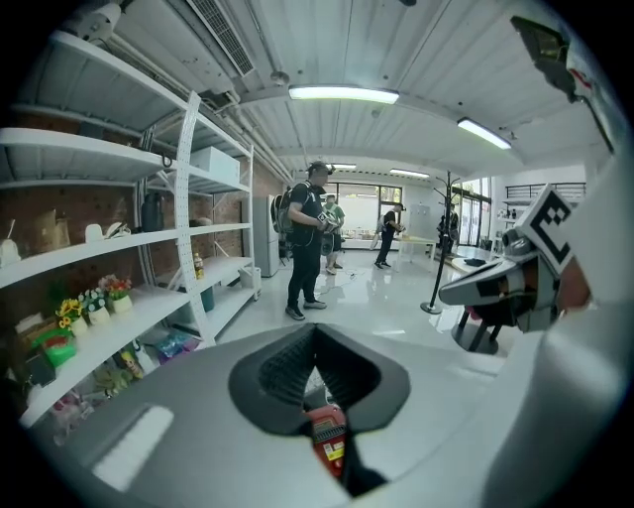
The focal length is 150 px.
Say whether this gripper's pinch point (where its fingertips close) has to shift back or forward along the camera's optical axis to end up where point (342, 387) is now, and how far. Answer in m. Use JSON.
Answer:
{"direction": "back", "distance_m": 0.037}

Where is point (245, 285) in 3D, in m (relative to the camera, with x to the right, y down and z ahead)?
(-0.967, 0.409, 1.869)

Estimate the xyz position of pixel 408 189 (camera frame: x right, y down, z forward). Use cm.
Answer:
(330.9, -238.7, 467.2)

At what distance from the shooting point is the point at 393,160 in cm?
314.0

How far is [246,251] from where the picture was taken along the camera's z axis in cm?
261.3

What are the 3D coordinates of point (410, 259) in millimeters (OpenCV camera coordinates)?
(2833, 142, 4110)

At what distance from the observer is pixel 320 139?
2.82 m

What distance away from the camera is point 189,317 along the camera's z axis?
102.7 centimetres

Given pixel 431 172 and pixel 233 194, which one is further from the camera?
pixel 431 172

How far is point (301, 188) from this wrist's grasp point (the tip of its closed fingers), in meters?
1.35

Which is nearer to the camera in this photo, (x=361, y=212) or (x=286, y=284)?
(x=286, y=284)

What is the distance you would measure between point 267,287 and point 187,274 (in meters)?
1.58

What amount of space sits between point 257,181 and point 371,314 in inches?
135.74

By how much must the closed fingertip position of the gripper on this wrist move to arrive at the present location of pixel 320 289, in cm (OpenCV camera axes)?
(4.2, 48.9, 219.9)

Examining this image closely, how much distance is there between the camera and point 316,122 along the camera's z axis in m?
2.21

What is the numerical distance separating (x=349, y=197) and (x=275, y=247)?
3.43 m

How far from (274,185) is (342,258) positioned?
3.07 metres

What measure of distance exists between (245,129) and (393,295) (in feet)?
11.41

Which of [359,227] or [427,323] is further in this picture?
[359,227]

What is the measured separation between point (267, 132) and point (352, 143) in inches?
73.47

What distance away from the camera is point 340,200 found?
5065 millimetres

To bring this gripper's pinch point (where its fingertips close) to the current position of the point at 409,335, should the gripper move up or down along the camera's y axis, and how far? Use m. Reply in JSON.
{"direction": "down", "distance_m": 0.752}

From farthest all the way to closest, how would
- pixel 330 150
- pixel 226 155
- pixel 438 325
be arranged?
pixel 330 150
pixel 438 325
pixel 226 155

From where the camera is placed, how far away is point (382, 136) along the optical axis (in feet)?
8.08

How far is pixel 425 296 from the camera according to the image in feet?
6.54

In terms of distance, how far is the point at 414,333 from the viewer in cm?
125.4

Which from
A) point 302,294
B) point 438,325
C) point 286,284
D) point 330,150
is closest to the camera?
point 438,325
